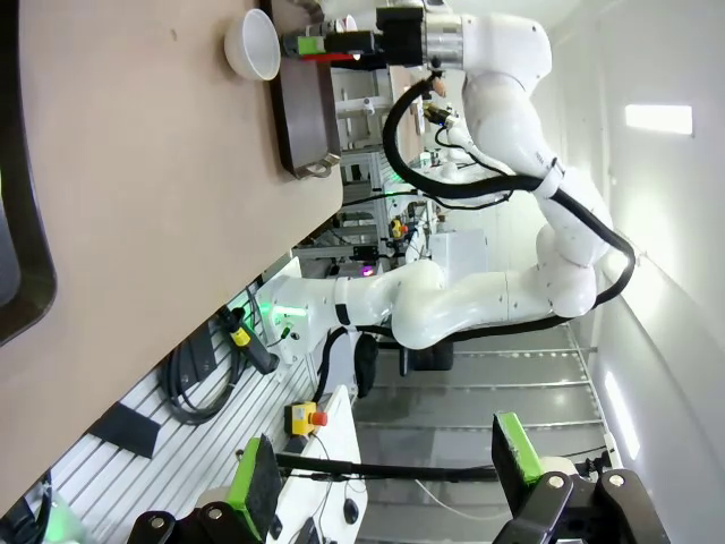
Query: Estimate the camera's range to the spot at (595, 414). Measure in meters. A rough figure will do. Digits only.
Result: 3.18
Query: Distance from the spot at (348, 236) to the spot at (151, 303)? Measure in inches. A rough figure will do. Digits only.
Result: 78
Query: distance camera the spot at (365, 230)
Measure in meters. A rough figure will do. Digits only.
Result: 2.40
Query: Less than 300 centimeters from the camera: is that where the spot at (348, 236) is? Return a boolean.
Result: True
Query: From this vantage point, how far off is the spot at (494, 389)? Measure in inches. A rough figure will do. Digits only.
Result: 138
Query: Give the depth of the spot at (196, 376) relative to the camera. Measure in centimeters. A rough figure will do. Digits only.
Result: 63
